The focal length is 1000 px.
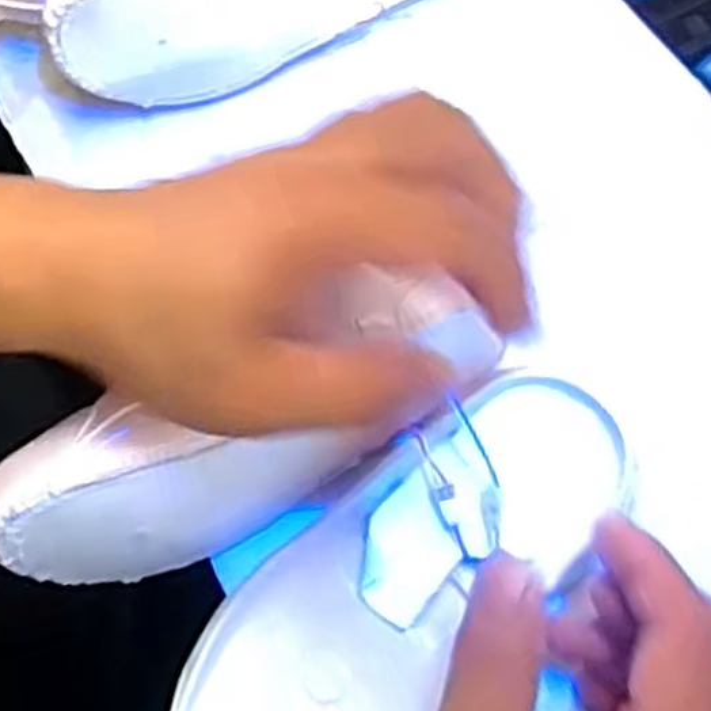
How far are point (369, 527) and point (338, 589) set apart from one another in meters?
0.024

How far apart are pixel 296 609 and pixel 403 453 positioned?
0.216 feet

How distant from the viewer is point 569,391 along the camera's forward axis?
14.93 inches

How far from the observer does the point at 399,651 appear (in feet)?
1.191

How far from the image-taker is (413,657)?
0.362 m

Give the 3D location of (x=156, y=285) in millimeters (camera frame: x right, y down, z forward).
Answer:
(-55, -19, 269)

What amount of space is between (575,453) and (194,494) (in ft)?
0.448

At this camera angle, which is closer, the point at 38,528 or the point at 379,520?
the point at 38,528

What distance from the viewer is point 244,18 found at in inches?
16.64

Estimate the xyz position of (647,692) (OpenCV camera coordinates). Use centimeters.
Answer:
(7.7, 8.9, 29.6)

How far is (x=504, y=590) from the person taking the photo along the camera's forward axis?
1.035 ft

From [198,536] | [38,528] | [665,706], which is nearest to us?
[665,706]

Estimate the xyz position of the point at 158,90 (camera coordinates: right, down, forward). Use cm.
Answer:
(-9.0, -12.0, 43.6)

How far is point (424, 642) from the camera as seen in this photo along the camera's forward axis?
1.193ft

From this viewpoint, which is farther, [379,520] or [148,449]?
[379,520]

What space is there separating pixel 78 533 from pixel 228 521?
0.181ft

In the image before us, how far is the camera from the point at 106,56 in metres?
0.415

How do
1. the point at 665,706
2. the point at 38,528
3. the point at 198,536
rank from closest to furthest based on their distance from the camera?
the point at 665,706 < the point at 38,528 < the point at 198,536

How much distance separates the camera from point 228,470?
339 mm

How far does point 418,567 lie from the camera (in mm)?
366

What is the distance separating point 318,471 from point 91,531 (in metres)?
0.084

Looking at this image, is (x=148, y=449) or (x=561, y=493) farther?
(x=561, y=493)

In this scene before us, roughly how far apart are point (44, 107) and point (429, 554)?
0.888 ft
